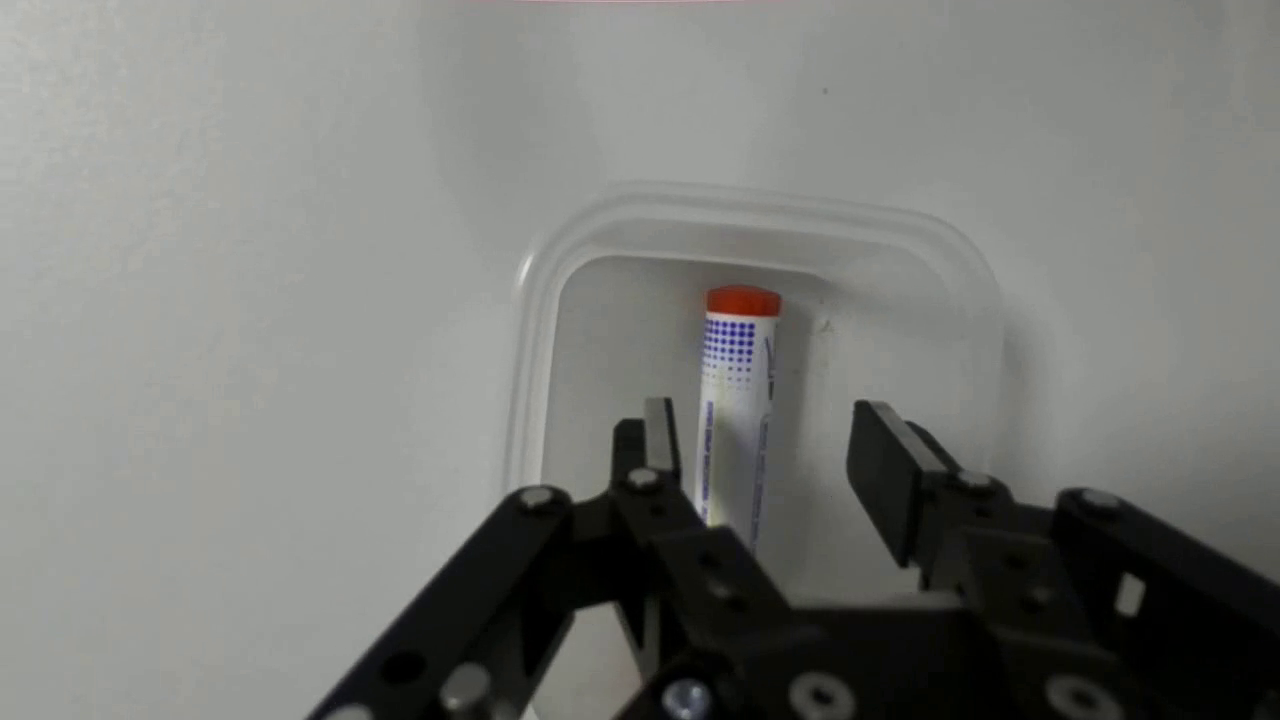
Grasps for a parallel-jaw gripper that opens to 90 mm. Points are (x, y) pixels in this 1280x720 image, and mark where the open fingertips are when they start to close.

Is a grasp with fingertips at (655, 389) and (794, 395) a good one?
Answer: Yes

